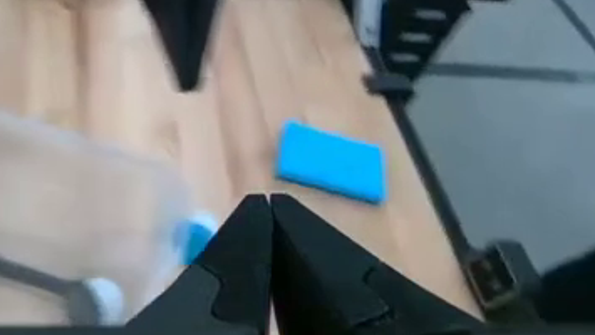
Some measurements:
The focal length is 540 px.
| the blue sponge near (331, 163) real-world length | 10.5 cm |
